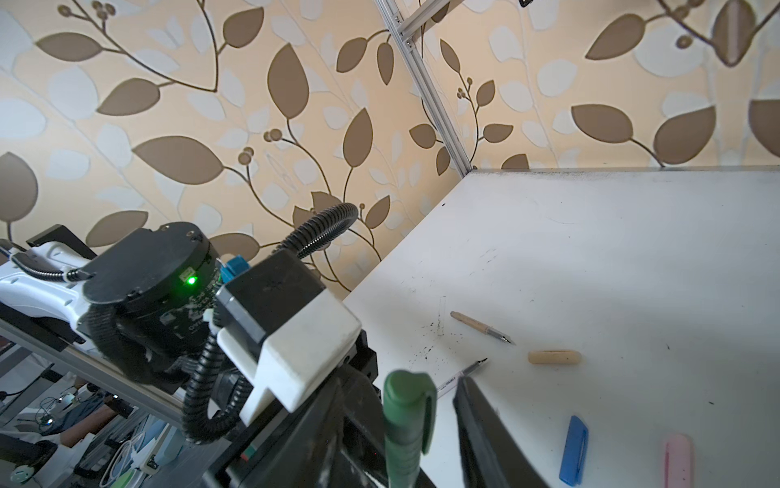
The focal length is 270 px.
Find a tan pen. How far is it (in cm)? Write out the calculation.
Position in the image: (475, 324)
Opposite edges: (450, 313), (511, 340)
Size in pixels = √((511 − 450)² + (340 − 313)²) = 67 px
True size ≈ 11.3 cm
Depth = focal length × true size / size in pixels = 270 × 11.3 / 67 = 45.5 cm
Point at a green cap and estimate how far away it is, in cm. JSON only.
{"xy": [410, 388], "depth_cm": 8.0}
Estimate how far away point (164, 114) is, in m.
0.571
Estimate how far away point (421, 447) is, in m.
0.092
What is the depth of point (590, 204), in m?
0.502
